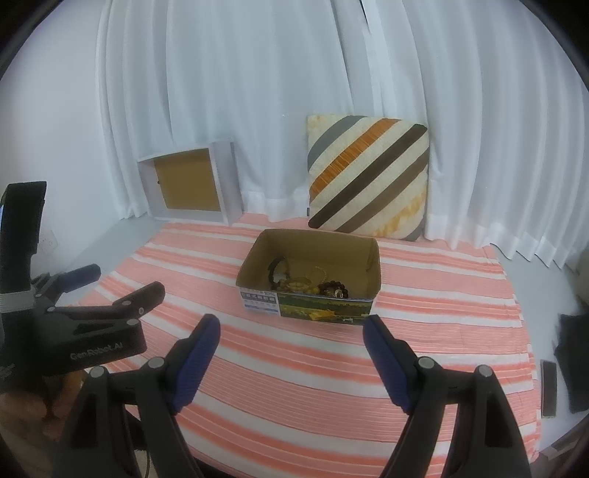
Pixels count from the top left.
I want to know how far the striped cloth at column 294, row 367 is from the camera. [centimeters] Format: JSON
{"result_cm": 36.9}

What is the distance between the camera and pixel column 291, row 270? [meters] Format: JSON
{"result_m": 0.578}

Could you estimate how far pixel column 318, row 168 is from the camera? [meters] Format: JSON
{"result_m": 0.649}

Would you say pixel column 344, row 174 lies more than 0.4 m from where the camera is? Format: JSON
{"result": true}

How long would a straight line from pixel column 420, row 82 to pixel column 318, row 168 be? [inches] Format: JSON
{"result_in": 16.8}

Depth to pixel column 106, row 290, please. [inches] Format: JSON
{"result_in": 22.2}

